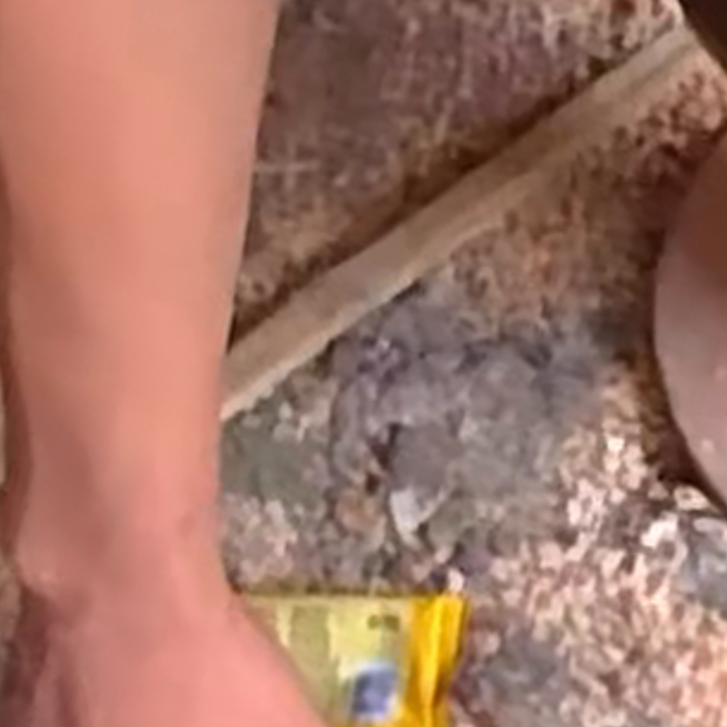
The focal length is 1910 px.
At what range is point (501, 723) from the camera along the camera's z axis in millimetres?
647

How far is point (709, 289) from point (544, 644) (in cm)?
16.2

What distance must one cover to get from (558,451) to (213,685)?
0.24 metres

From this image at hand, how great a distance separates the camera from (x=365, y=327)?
2.487 ft

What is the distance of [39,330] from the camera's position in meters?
0.44

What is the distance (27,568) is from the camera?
1.593 ft

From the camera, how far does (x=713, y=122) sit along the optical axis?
0.78m

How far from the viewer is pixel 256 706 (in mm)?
517

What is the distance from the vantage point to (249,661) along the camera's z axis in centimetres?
51.4

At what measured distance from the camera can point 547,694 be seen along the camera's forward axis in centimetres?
65.4

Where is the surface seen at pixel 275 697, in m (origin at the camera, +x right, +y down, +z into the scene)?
(-0.024, 0.091, 0.519)

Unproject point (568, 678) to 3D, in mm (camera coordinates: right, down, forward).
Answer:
(71, 110, 658)

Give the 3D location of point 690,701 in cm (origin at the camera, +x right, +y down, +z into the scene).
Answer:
(11.2, 11.7, 64.7)

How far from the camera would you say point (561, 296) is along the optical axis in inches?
29.98

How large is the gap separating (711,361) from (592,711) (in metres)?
0.15
